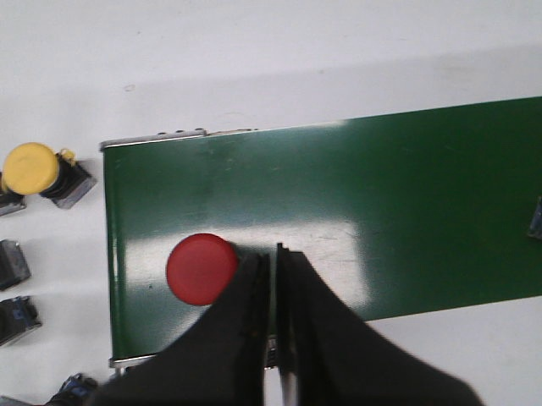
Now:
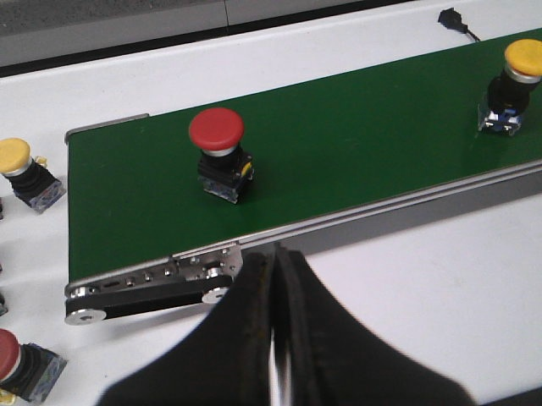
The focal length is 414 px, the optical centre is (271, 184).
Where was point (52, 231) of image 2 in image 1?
[84, 233]
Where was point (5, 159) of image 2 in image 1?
[27, 176]
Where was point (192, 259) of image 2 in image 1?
hidden
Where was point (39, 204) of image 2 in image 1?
[68, 202]
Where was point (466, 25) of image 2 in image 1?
out of view
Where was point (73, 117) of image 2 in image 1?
[100, 69]
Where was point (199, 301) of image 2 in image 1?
hidden
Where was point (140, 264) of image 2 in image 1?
hidden
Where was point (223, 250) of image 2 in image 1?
hidden
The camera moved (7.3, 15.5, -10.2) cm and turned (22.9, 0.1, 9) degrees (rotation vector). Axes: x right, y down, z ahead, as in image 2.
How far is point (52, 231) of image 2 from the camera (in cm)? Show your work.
Match in image 1: (84, 233)
Lens distortion: small
Corrected for the turn = (84, 233) rotated by (-22.9, -0.1, -9) degrees = (79, 455)
Parallax in y = 455 − 231 = 224 px
Pixels from centre = 455 − 184 = 271 px
Depth = (focal length × move down − pixels from centre × move ahead) / parallax = (414 × 15.5 − 271 × (-10.2)) / 224 = (6417 − (-2764.2)) / 224 = 9181.2 / 224 = 41.0 cm
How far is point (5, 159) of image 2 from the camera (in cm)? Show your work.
Match in image 1: (27, 176)
Lens distortion: small
Corrected for the turn = (27, 176) rotated by (-22.9, -0.1, -9) degrees = (18, 393)
Parallax in y = 393 − 159 = 234 px
Pixels from centre = 393 − 184 = 209 px
Depth = (focal length × move down − pixels from centre × move ahead) / parallax = (414 × 15.5 − 209 × (-10.2)) / 234 = (6417 − (-2131.8)) / 234 = 8548.8 / 234 = 36.5 cm
